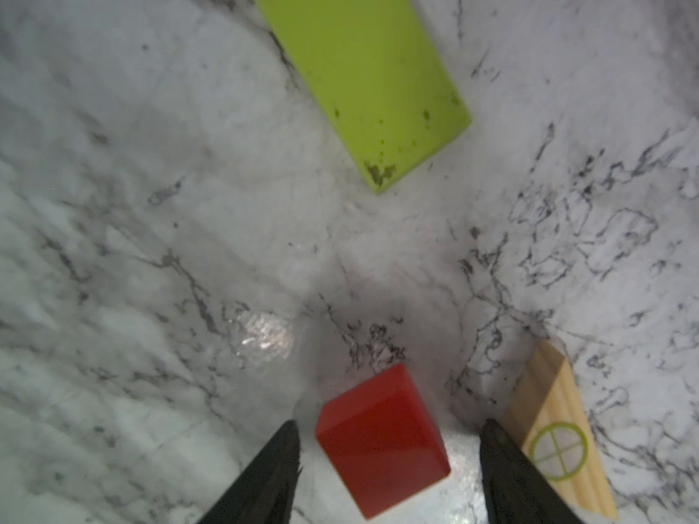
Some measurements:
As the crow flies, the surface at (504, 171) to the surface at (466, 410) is 0.074 metres.
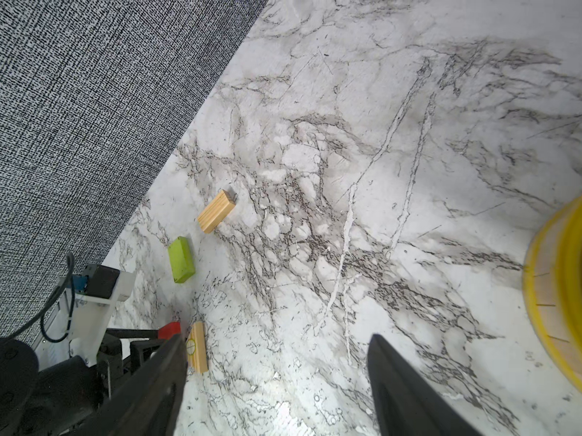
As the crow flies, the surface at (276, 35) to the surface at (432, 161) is 0.329 metres.
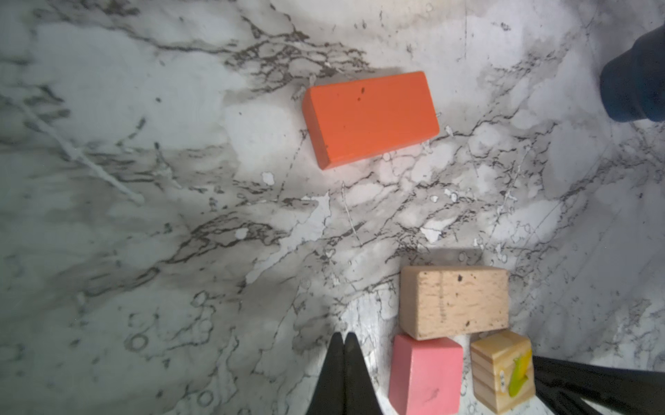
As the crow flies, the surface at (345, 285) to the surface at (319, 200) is 0.039 metres.
